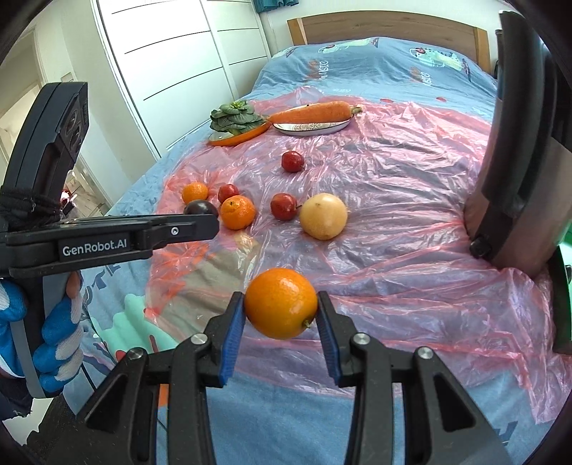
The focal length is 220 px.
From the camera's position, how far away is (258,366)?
158 mm

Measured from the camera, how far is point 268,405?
5.30 inches

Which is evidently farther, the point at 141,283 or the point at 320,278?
the point at 141,283

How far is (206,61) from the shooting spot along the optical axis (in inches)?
37.62

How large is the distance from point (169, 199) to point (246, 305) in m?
0.326

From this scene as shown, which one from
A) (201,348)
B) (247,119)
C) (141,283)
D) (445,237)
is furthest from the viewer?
(247,119)

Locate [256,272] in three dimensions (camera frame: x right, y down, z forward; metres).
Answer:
(-0.023, 0.033, 0.223)

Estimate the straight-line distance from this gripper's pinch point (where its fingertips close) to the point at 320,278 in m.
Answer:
0.078

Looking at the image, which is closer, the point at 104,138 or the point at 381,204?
the point at 381,204

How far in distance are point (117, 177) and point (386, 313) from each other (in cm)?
167.9

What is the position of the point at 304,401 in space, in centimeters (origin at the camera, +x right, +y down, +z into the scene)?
(1.9, 11.9, 13.1)

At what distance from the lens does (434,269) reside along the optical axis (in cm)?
16.4

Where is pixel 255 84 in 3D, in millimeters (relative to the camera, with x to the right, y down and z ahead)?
(-142, -909, 1053)

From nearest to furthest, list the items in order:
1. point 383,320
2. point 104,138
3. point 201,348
point 201,348
point 383,320
point 104,138

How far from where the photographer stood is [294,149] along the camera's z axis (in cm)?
36.9

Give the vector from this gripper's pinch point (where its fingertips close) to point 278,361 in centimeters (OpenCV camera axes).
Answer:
(-0.2, 6.0, 2.8)

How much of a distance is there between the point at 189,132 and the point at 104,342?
1.166 metres

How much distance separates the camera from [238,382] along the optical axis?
151 mm

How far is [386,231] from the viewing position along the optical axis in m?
0.213

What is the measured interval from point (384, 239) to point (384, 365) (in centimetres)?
16.7

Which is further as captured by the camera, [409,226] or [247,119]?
[247,119]

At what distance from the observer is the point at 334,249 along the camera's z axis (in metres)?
0.219

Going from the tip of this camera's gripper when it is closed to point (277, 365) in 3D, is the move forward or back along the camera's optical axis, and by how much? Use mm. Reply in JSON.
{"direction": "forward", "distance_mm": 26}

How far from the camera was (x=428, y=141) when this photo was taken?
28.7 cm

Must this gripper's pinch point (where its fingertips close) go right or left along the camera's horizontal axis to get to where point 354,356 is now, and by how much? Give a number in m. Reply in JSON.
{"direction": "right", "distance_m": 0.027}

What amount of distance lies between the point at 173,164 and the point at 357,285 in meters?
0.536

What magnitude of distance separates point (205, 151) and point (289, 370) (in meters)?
0.491
